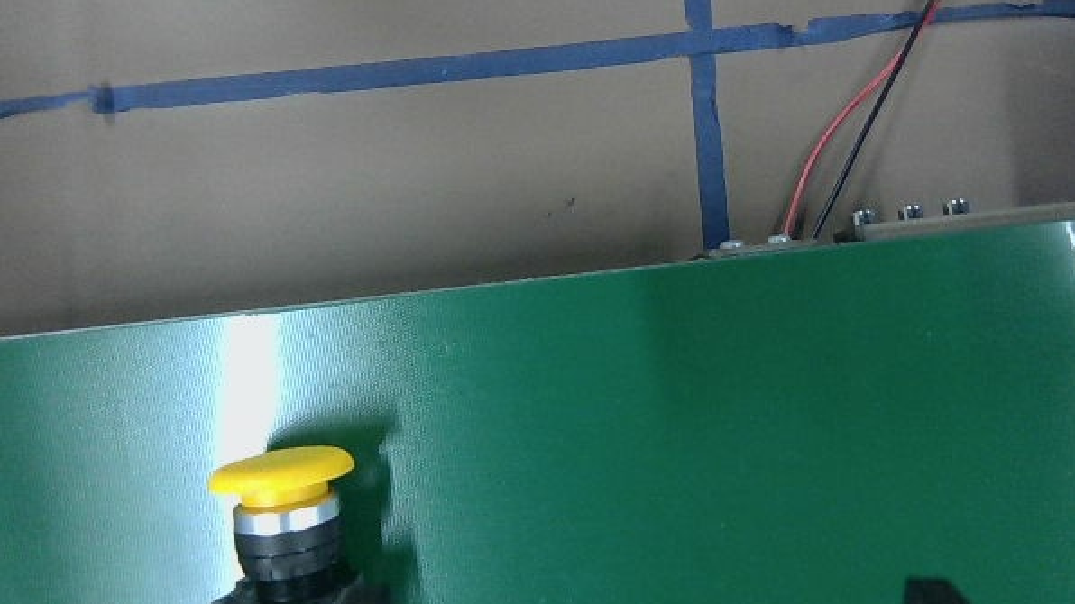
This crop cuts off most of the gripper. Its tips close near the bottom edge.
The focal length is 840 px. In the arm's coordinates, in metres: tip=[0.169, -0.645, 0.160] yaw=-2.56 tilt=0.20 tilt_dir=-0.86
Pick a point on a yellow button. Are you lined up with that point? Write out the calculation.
Yellow button: at (278, 478)
Spot straight below the gripper: (630, 516)
Offset right in the picture ~ -0.102 m
Offset up in the picture ~ 0.014 m
Picture right, in the arm's axes = (cos(yaw), sin(yaw)) = (cos(-2.56), sin(-2.56)) = (-0.836, -0.549)
Picture up, in the arm's axes = (-sin(yaw), cos(yaw)) = (0.549, -0.836)
Move = offset right * picture right + offset up * picture up = -0.102 * (-0.836, -0.549) + 0.014 * (0.549, -0.836) = (0.093, 0.044) m
New position = tip + move = (0.169, -0.645) + (0.093, 0.044) = (0.262, -0.601) m
Distance to move = sqrt(0.093**2 + 0.044**2) = 0.103 m
Lined up (within 0.02 m)? 0.103 >= 0.02, so no
